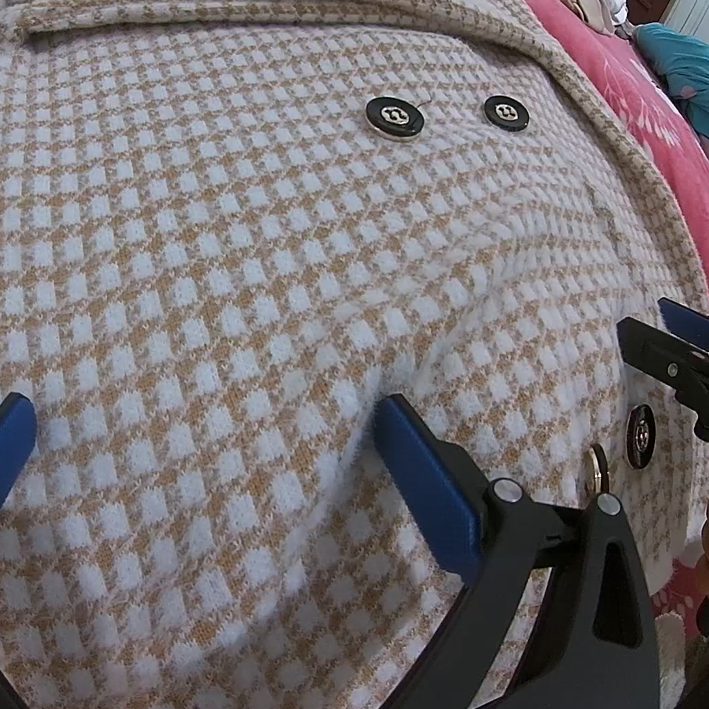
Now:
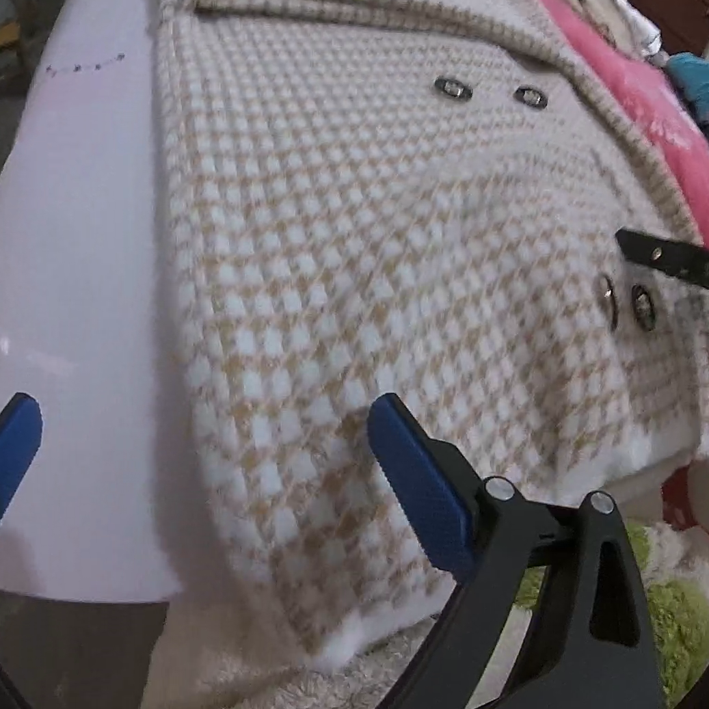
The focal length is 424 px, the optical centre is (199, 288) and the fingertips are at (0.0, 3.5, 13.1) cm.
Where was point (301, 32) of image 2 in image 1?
[170, 47]
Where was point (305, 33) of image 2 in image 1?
[177, 47]
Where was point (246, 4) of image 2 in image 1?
[93, 17]
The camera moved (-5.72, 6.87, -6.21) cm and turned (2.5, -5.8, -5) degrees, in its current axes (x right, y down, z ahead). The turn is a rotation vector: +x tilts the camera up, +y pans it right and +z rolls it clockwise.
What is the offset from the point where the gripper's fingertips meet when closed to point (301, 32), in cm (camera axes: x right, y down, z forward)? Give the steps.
In image 1: (170, 47)
Lens distortion: too large to triangulate
Depth ≈ 25.4 cm
Right of the camera ≈ 7.2 cm
Down from the camera ≈ -18.1 cm
From the fingertips = (right, down, depth) - fingertips = (7.2, -18.1, 25.4) - (0.0, 3.5, 13.1) = (7.2, -21.6, 12.3) cm
Between the fingers? no
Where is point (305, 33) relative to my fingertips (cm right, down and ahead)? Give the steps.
In image 1: (177, 47)
Lens distortion: too large to triangulate
Depth ≈ 25.3 cm
Right of the camera ≈ 7.5 cm
Down from the camera ≈ -18.0 cm
From the fingertips = (right, down, depth) - fingertips = (7.5, -18.0, 25.3) - (0.0, 3.5, 13.1) = (7.5, -21.5, 12.2) cm
Between the fingers? no
